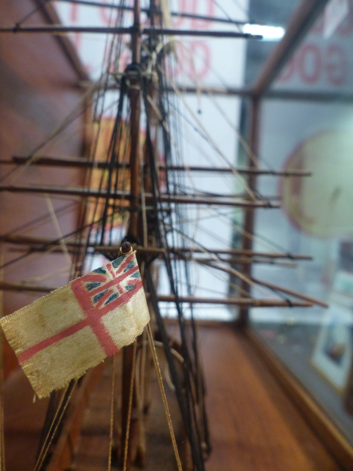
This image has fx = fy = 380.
<question>What's the end-to-end length of the beige rope seen at (209, 137), in inches?</question>
<answer>5.1</answer>
<question>Give me the range from the camera to the beige rope seen at (209, 137). (in inches)</question>
<answer>11.7</answer>
